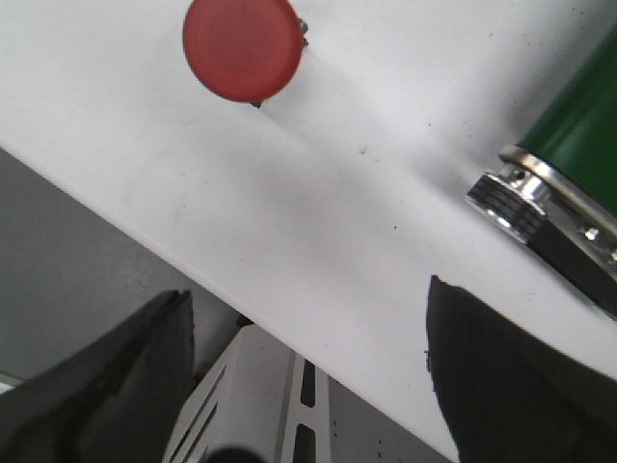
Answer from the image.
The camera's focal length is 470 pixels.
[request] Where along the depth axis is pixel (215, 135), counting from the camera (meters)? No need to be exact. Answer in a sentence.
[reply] The camera is separated from pixel (215, 135) by 0.23 meters.
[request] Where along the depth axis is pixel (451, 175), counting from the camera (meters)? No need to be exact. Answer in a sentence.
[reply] The camera is separated from pixel (451, 175) by 0.24 meters.
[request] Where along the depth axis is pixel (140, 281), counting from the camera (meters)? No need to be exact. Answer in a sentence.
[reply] The camera is separated from pixel (140, 281) by 1.08 meters.
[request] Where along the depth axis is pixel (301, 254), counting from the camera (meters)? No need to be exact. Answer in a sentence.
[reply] The camera is separated from pixel (301, 254) by 0.24 meters.
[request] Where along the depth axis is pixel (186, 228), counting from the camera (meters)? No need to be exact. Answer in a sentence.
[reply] The camera is separated from pixel (186, 228) by 0.24 meters.
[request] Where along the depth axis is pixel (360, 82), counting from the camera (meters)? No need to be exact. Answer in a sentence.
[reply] The camera is separated from pixel (360, 82) by 0.23 meters.
